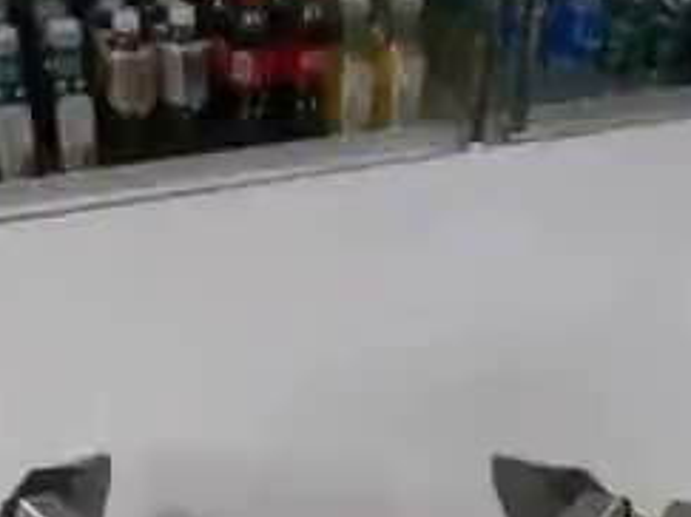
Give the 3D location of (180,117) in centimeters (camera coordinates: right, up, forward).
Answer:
(-20.9, 17.7, 116.2)

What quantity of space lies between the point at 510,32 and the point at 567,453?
37.73 inches

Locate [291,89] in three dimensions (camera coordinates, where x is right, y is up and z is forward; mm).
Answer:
(-72, 217, 1199)

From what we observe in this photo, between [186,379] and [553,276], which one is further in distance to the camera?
[553,276]

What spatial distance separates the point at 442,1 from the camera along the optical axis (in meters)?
1.232

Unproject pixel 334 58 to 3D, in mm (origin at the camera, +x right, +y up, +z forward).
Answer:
(-18, 253, 1188)

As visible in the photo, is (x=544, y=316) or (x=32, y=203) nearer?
(x=544, y=316)

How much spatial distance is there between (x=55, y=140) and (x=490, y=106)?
1.794ft

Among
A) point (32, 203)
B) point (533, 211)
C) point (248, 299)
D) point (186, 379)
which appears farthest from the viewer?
point (32, 203)

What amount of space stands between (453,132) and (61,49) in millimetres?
520

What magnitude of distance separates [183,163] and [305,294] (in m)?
0.880

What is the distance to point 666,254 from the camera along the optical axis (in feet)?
1.143

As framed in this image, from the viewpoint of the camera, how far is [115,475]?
24.5 centimetres

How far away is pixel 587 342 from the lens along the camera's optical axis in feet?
0.999

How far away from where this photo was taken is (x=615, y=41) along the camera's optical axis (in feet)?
4.409

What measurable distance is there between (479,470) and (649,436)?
0.052 meters

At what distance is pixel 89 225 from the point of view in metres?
0.340

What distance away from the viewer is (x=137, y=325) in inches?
11.65

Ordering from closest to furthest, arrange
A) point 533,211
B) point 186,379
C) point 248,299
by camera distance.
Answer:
point 186,379
point 248,299
point 533,211

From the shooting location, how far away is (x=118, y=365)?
280 millimetres

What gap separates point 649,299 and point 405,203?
9.5 cm

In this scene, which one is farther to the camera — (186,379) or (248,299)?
(248,299)

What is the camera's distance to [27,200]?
3.554 feet
